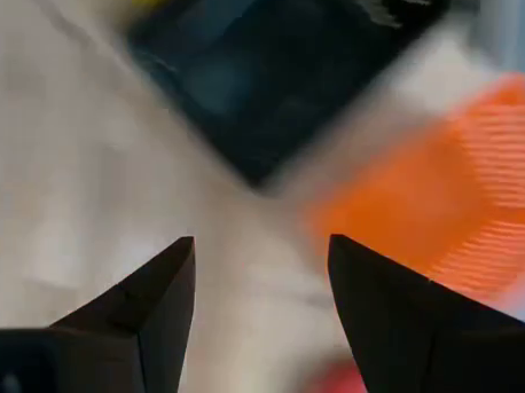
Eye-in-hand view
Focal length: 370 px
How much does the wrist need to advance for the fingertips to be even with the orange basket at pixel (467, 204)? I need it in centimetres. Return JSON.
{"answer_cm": 30.4}

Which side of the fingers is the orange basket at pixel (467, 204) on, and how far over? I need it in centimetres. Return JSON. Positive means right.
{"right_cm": 26.7}

